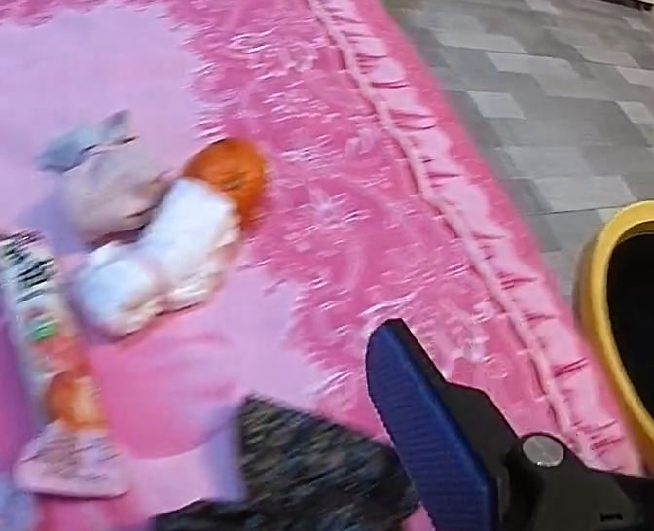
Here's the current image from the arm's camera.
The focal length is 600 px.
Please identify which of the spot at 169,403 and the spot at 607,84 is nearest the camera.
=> the spot at 169,403
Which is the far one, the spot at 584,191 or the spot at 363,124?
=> the spot at 584,191
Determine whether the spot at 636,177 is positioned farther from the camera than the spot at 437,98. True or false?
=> true
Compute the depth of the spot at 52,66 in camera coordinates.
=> 14.6 in
